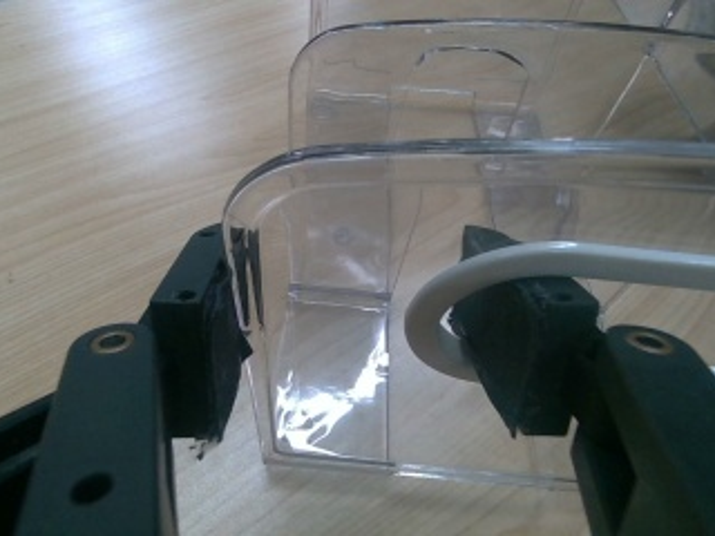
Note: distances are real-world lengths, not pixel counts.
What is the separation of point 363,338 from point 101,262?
0.429 ft

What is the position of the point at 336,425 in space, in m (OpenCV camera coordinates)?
(-0.009, 0.061, 0.188)

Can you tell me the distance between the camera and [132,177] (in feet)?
0.855

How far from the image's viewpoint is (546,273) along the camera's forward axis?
3.42 inches

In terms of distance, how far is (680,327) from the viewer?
0.231 meters

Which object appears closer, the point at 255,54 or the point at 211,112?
the point at 211,112

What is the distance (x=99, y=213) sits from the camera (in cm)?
24.3

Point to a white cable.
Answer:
(564, 262)

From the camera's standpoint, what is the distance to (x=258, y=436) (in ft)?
0.599

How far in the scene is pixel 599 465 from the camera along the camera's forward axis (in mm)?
72

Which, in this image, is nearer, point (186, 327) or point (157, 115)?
point (186, 327)

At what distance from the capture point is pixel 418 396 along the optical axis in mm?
199

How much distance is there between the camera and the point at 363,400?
0.636 feet

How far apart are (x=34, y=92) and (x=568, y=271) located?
34.8cm

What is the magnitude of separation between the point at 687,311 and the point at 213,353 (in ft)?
0.778

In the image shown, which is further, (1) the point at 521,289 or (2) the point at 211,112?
(2) the point at 211,112

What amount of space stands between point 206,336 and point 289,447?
0.119m

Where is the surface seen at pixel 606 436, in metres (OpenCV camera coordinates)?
(0.036, 0.025, 0.073)
